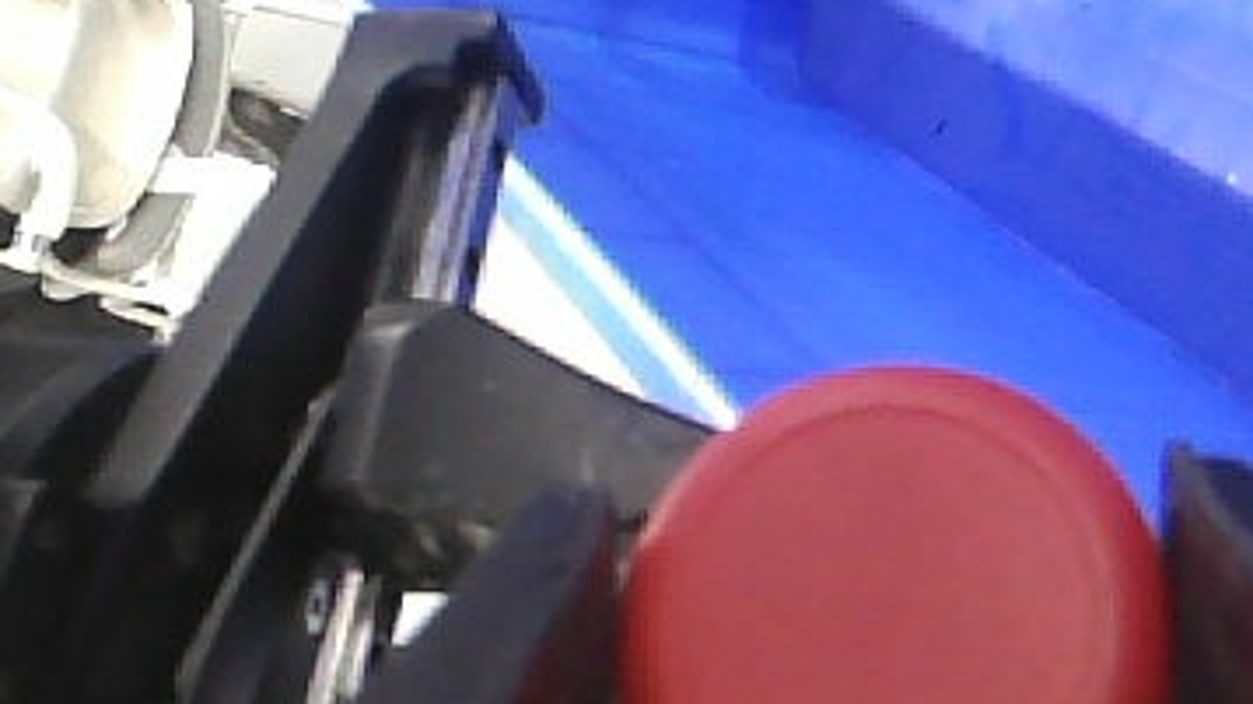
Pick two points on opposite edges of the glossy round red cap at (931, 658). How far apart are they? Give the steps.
True size ≈ 3.3 cm
Edge pixels: (621, 658), (1167, 658)
Size in pixels = 1167 - 621 = 546 px
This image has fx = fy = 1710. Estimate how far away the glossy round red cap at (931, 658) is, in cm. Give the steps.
Distance = focal length * true size / size in pixels = 1710 * 3.3 / 546 = 10.3 cm
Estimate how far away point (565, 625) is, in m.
0.10
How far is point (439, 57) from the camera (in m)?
0.19
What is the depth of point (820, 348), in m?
0.35
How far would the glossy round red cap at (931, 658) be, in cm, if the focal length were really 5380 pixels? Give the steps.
Distance = focal length * true size / size in pixels = 5380 * 3.3 / 546 = 32.5 cm
